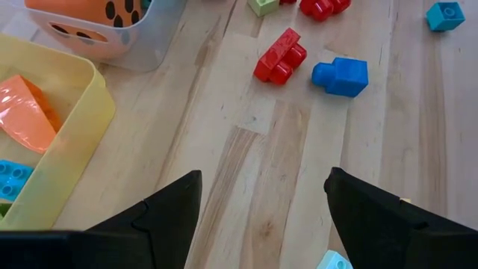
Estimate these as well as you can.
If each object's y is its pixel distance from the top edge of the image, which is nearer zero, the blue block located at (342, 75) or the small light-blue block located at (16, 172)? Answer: The blue block
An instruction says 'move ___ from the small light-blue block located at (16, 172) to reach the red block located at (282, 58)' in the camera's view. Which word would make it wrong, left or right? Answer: Left
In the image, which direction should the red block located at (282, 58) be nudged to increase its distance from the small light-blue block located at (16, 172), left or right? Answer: Right
